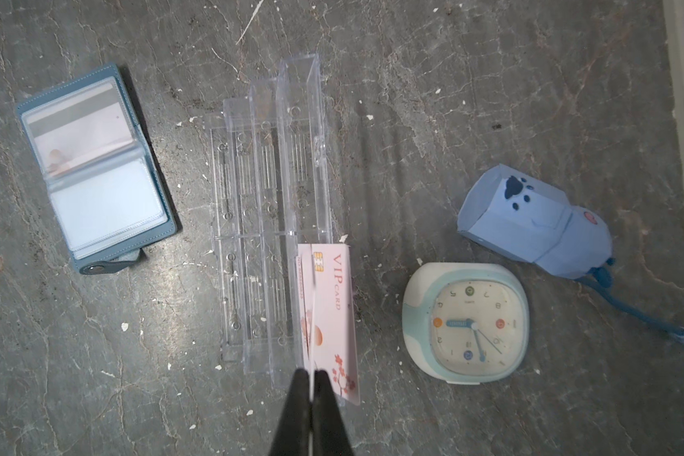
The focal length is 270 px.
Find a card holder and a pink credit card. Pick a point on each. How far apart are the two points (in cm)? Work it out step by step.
Card holder: at (111, 207), depth ≈ 25.4 cm
Pink credit card: at (324, 260), depth ≈ 16.8 cm
Difference across the image ≈ 19.5 cm
Depth difference = 25.4 - 16.8 = 8.6 cm
Distance = √(difference across the image² + depth difference²) = √(19.5² + 8.6²) = 21.3 cm
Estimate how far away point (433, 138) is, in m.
0.262
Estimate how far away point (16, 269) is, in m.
0.264
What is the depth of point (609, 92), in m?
0.262
